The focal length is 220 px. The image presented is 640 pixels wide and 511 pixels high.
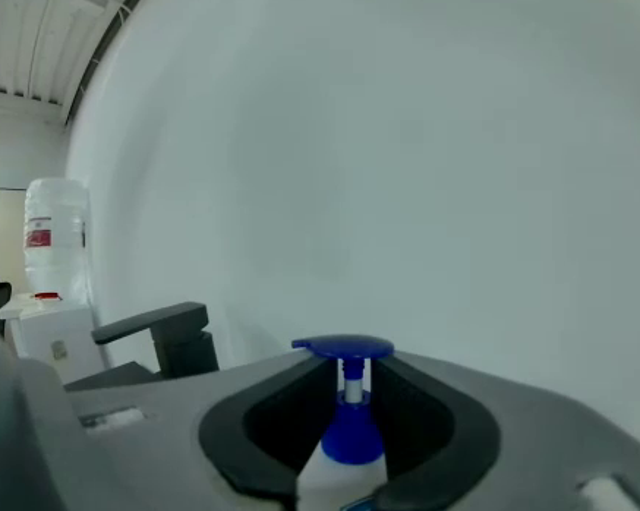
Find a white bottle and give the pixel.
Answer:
[349, 494]

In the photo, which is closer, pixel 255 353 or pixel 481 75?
pixel 481 75

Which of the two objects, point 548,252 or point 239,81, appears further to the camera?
point 239,81

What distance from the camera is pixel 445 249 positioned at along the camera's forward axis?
0.134 m

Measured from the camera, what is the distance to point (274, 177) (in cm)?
19.6

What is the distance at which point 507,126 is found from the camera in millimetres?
103

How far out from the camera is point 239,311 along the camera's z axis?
232mm

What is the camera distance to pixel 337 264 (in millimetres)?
174

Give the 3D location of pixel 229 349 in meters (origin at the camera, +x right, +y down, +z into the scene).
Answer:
(-0.108, 0.109, 0.248)

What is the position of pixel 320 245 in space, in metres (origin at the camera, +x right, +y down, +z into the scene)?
(0.000, -0.008, 0.180)

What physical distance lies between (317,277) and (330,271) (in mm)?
13

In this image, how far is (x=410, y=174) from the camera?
0.461 ft

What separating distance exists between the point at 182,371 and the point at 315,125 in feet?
0.783

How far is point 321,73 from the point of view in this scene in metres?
0.166

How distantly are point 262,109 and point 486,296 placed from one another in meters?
0.261

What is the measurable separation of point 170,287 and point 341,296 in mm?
273

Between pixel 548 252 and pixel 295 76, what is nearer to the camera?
pixel 548 252

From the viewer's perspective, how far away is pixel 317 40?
6.50 inches
